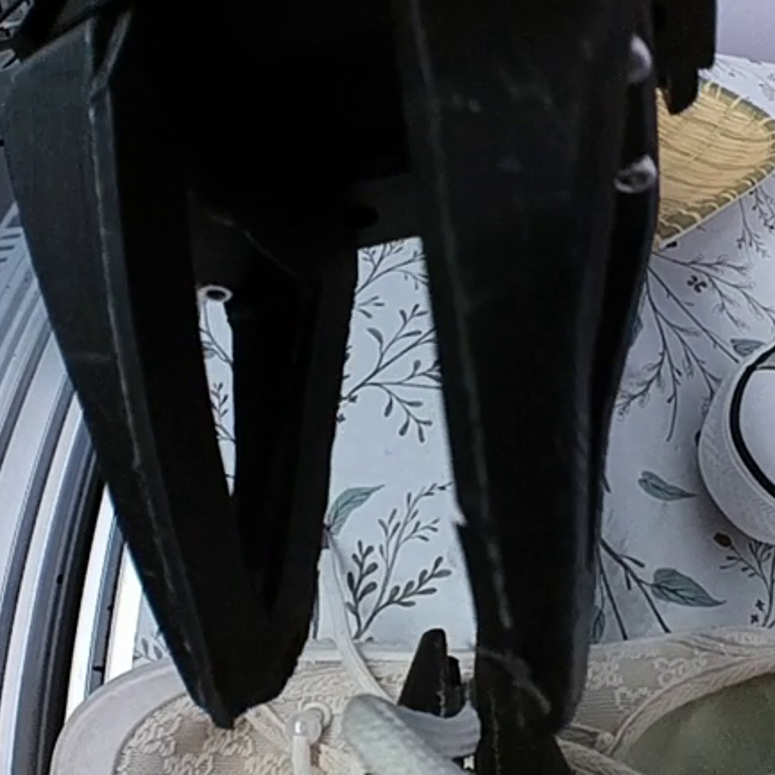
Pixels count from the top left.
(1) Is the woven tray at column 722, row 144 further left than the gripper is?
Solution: Nope
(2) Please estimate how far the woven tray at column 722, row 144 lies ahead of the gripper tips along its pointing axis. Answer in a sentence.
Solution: Depth-wise, along the approach, the woven tray at column 722, row 144 lies in front of the fingers by 36.0cm.
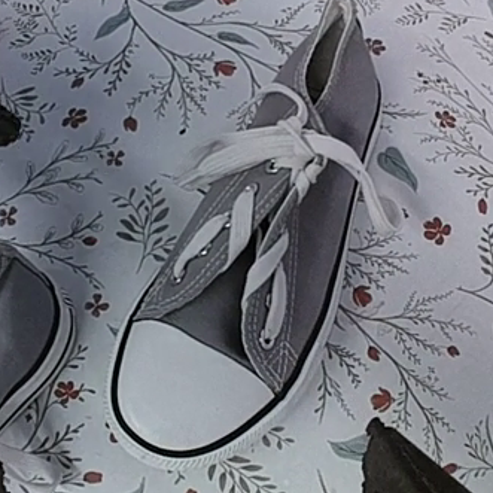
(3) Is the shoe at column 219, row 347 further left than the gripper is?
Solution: Nope
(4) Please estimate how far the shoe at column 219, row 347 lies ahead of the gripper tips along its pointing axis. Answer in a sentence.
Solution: Depth-wise, along the approach, the shoe at column 219, row 347 lies in front of the fingers by 9.8cm.
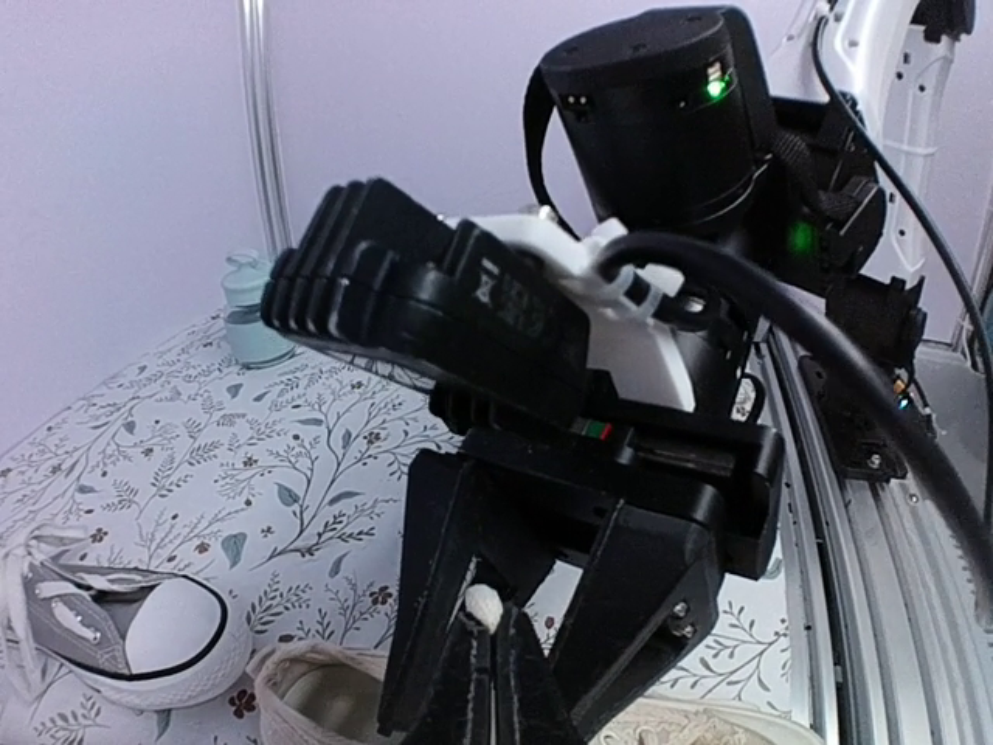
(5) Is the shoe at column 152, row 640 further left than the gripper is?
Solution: Yep
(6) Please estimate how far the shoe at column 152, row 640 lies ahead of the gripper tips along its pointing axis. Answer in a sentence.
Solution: Depth-wise, along the approach, the shoe at column 152, row 640 lies in front of the fingers by 6.1cm.
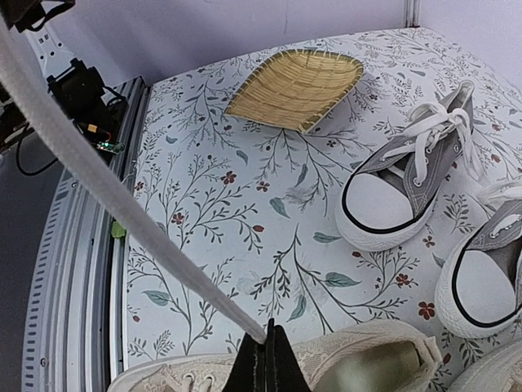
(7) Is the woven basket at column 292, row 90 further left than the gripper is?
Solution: Nope
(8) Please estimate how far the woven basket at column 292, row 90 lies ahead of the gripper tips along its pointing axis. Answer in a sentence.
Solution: Depth-wise, along the approach, the woven basket at column 292, row 90 lies in front of the fingers by 38.0cm.
